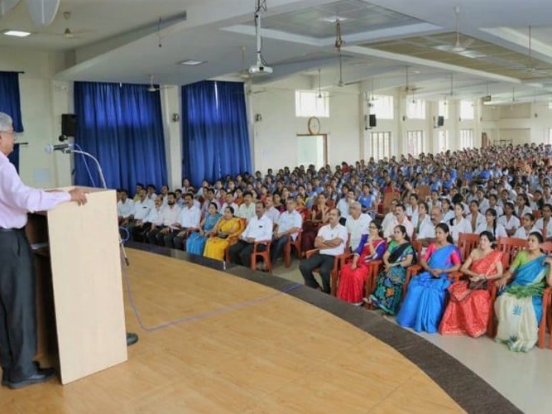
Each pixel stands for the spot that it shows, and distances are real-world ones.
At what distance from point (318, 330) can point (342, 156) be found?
41.6ft

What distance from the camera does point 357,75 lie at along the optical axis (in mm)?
11939

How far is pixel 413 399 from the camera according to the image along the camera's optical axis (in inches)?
84.3

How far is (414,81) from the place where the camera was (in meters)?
13.5

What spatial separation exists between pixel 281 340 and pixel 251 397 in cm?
58

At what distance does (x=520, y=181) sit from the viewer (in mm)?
8890

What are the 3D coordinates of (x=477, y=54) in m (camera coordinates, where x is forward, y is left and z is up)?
(9.05, -3.64, 2.76)

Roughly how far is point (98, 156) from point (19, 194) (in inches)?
310

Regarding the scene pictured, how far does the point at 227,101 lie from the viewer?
38.5 feet

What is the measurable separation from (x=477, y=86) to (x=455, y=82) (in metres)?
1.25

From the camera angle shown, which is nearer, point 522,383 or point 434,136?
point 522,383

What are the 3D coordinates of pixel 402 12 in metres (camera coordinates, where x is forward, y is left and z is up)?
(5.12, -1.29, 1.98)

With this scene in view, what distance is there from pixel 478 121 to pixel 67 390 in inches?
975

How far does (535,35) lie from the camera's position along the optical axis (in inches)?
316

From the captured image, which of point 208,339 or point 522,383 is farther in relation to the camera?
point 522,383

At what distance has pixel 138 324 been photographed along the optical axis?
302cm

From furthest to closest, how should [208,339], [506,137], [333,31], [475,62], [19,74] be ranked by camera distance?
[506,137]
[475,62]
[19,74]
[333,31]
[208,339]

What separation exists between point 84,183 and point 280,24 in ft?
16.9

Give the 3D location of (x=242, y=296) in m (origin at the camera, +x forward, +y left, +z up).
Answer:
(3.50, 0.23, -0.63)

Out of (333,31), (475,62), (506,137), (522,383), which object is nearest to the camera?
(522,383)

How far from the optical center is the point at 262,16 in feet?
17.6

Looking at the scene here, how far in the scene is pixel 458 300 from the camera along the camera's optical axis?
158 inches

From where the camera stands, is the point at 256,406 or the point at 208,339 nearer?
the point at 256,406
